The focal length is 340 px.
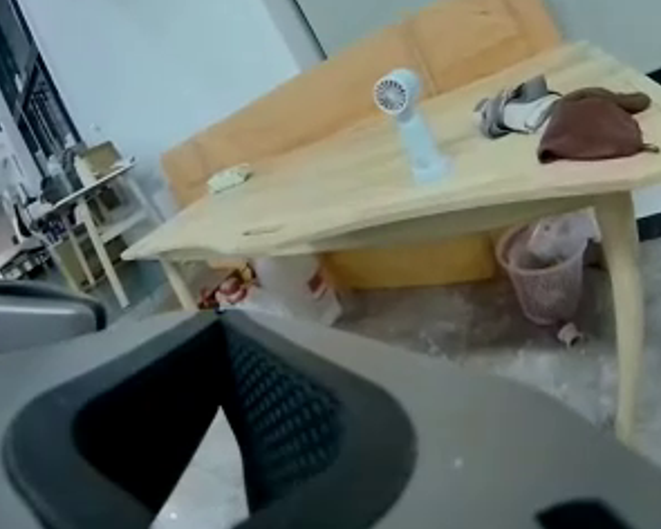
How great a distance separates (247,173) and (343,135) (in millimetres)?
406

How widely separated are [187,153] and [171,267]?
929 millimetres

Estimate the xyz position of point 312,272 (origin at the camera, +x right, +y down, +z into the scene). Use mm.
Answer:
(-73, 34, 1473)

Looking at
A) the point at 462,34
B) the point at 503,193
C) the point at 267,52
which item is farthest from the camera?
the point at 267,52

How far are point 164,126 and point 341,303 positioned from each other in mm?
1426

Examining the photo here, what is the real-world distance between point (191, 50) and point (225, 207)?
3.169 feet

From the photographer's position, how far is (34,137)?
11.518 ft

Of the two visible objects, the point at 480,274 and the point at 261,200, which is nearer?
the point at 261,200

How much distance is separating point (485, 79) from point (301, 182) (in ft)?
2.062

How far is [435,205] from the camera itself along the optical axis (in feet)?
1.590

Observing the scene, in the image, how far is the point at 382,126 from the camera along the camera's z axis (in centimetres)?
101.4

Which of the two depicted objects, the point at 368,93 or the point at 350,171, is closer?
the point at 350,171

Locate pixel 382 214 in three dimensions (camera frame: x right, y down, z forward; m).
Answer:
(0.079, -0.074, 0.530)

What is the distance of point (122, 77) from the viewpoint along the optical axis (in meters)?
1.651

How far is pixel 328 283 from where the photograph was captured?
1567 millimetres

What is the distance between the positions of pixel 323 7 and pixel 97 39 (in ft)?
5.354

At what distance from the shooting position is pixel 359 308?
158.2 cm

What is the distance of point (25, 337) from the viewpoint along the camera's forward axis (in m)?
0.153

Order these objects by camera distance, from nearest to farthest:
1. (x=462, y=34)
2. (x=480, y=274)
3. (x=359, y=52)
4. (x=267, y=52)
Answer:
(x=462, y=34) < (x=359, y=52) < (x=267, y=52) < (x=480, y=274)

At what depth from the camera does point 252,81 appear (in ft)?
4.318

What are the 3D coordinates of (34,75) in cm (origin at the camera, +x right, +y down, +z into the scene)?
(-365.7, -218.0, 271.2)

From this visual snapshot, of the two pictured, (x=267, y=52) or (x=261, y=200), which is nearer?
(x=261, y=200)

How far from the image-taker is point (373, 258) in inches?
61.17
